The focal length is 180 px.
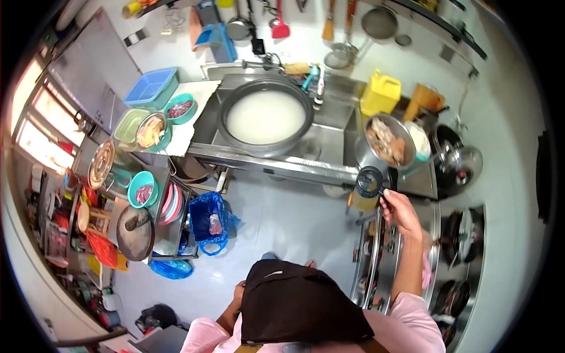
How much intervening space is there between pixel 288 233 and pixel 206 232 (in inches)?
28.05

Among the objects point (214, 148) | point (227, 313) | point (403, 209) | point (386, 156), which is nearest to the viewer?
point (403, 209)

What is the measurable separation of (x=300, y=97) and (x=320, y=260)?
129.1cm

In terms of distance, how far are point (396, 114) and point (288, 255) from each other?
1481mm

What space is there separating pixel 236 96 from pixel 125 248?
1148 millimetres

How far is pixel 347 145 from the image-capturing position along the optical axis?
3.894ft

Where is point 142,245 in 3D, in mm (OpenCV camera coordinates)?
(-766, 387, 780)

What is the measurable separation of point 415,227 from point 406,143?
60.5cm

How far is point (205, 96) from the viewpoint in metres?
1.074

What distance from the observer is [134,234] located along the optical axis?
80.5 cm

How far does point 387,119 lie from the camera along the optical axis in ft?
2.554

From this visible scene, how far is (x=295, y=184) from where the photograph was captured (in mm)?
1612

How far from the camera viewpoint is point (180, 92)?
3.994ft

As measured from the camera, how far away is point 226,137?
75.0cm

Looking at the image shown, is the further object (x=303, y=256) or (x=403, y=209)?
(x=303, y=256)

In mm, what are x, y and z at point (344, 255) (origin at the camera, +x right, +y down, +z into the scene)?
(617, 691, 1416)

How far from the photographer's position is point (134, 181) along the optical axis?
34.25 inches

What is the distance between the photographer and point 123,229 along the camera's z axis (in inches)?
32.62

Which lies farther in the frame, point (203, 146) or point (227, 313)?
point (203, 146)

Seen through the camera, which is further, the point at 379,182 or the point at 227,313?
the point at 227,313

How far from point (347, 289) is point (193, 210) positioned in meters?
1.339

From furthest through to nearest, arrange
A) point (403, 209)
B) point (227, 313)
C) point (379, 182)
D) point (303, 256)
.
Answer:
point (303, 256) → point (227, 313) → point (379, 182) → point (403, 209)

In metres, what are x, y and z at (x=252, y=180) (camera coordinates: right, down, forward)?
(-0.205, 0.017, 1.602)
